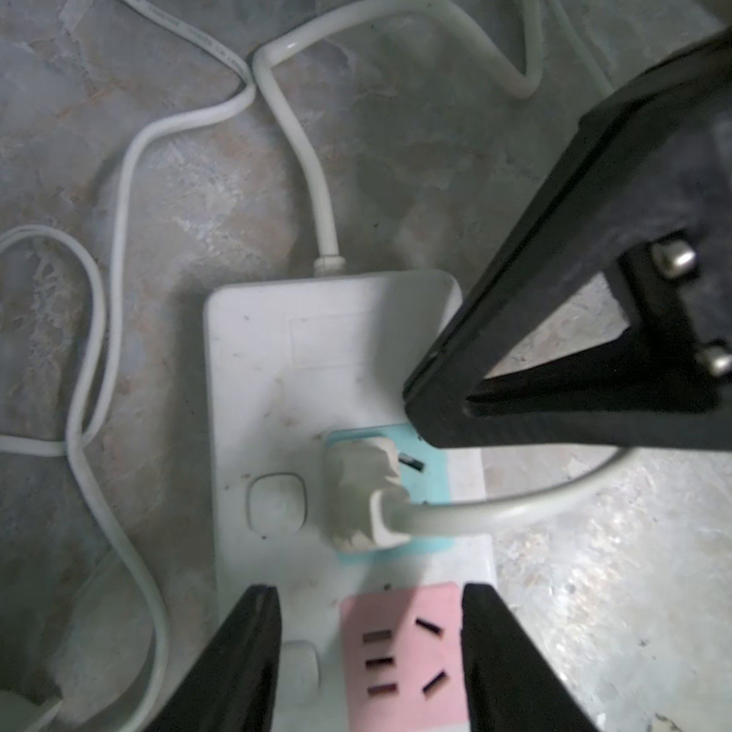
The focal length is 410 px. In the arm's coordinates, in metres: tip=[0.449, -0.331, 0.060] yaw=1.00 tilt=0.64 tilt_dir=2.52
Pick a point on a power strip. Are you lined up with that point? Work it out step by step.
Power strip: pixel (313, 346)
Where the gripper would land if lowered vertically: (369, 576)
Gap right in the picture ≈ -0.016 m
Gap up in the picture ≈ 0.060 m
Picture right, in the arm's axes = (cos(yaw), sin(yaw)) = (cos(1.00), sin(1.00)) = (0.540, 0.841)
Picture up, in the arm's axes = (-sin(yaw), cos(yaw)) = (-0.841, 0.540)
Move = gap right * picture right + gap up * picture up = -0.016 * (0.540, 0.841) + 0.060 * (-0.841, 0.540) = (-0.059, 0.019) m
New position = tip + move = (0.449, -0.331) + (-0.059, 0.019) = (0.390, -0.312) m
Length of the move = sqrt((-0.059)^2 + 0.019^2) = 0.062 m
Lined up (within 0.02 m)? 0.062 >= 0.02, so no
